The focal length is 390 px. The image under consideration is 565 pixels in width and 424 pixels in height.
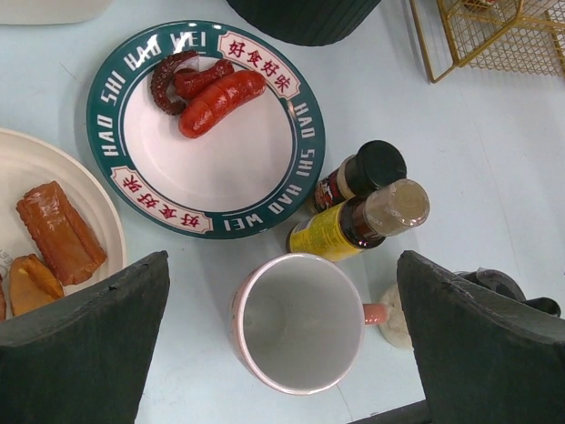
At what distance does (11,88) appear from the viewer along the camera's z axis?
30.7 centimetres

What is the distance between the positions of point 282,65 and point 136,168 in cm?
16.7

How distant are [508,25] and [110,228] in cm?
39.5

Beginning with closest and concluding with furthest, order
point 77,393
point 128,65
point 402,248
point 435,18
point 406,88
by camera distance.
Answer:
point 77,393
point 128,65
point 402,248
point 406,88
point 435,18

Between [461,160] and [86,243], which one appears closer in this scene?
[86,243]

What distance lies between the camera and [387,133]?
418 millimetres

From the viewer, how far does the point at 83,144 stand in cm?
31.4

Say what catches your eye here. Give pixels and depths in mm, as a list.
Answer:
- pink mug (299, 323): 300 mm
- green-rimmed plate (226, 170): 342 mm

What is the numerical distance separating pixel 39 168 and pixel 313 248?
8.34 inches

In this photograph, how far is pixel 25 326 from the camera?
81mm

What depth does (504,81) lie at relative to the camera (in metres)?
0.503

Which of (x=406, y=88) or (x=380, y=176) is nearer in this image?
(x=380, y=176)

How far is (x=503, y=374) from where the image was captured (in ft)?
0.252

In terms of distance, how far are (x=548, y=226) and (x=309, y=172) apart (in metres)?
0.320

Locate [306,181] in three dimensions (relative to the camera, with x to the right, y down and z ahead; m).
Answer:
(0.021, -0.027, 0.350)

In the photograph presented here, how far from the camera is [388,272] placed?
37.7cm

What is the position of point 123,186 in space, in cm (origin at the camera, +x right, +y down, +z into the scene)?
(-12.0, -1.9, 29.6)

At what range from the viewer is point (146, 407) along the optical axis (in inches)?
11.17
